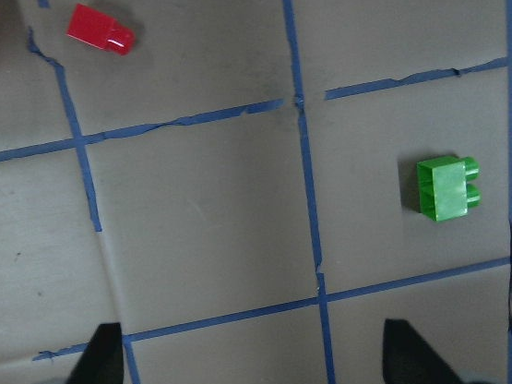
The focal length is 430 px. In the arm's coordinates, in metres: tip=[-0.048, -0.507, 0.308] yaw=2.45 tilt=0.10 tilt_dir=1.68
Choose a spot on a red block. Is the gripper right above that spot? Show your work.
Red block: pixel (92, 26)
Where the gripper would land: (209, 178)
Error right in the picture ~ -0.107 m
Error up in the picture ~ 0.156 m
Picture right, in the arm's axes = (cos(yaw), sin(yaw)) = (cos(2.45), sin(2.45)) = (-0.770, 0.638)
Picture up, in the arm's axes = (-sin(yaw), cos(yaw)) = (-0.638, -0.770)
Move = error right * picture right + error up * picture up = -0.107 * (-0.770, 0.638) + 0.156 * (-0.638, -0.770) = (-0.017, -0.188) m
New position = tip + move = (-0.048, -0.507) + (-0.017, -0.188) = (-0.065, -0.695) m
Distance to move = sqrt((-0.017)**2 + (-0.188)**2) = 0.189 m
Lined up (within 0.02 m)? 0.189 >= 0.02, so no
